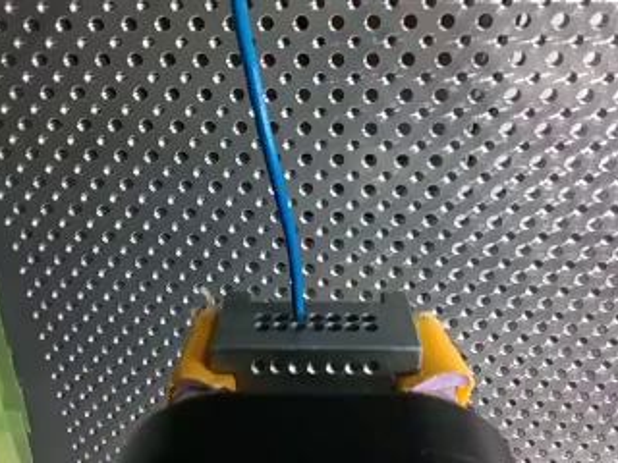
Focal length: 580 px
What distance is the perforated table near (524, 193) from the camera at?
The depth is 36.2 cm.
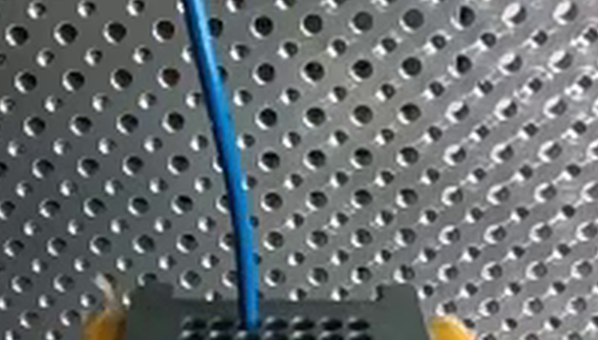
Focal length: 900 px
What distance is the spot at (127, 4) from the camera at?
The depth is 36.3 cm.
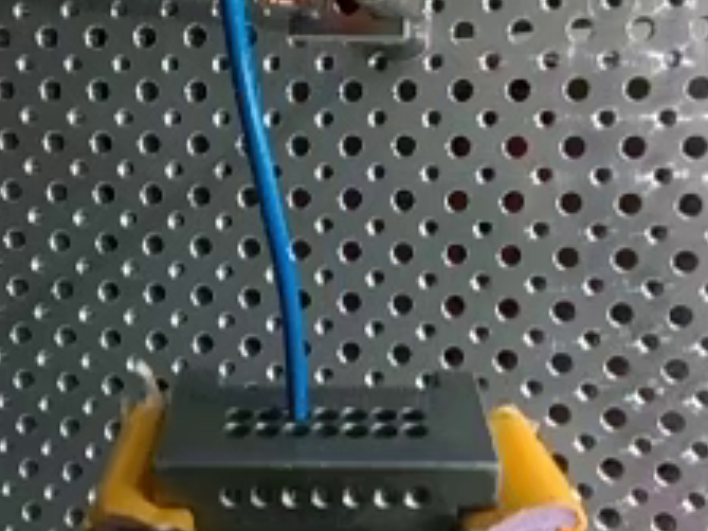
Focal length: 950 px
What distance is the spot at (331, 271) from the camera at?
The depth is 36.9 cm.
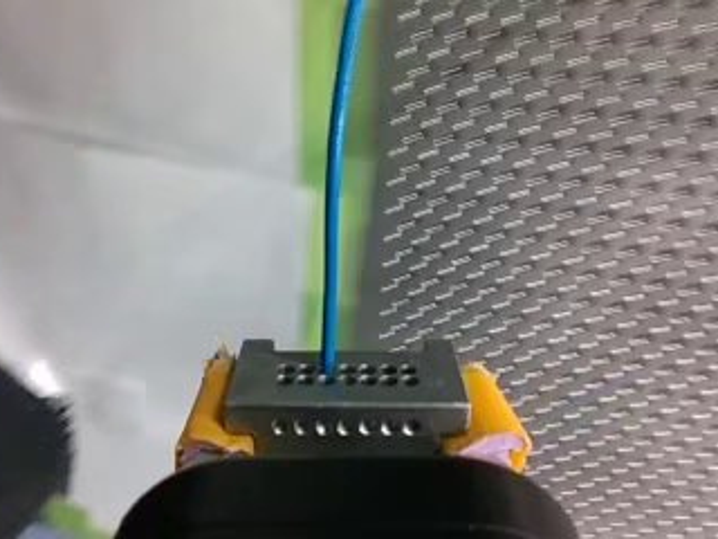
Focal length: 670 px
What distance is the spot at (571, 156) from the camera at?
The depth is 41.2 cm.
